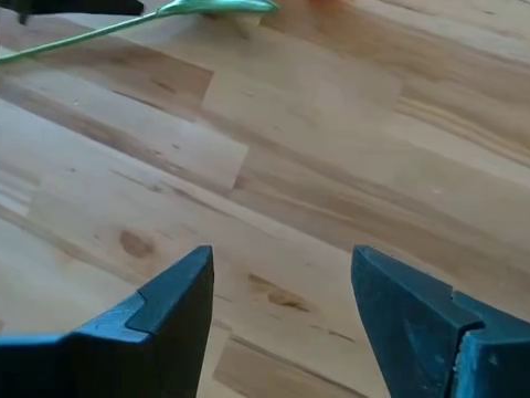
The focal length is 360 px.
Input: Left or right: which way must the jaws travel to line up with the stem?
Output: Left!
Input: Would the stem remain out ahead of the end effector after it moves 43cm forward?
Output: No
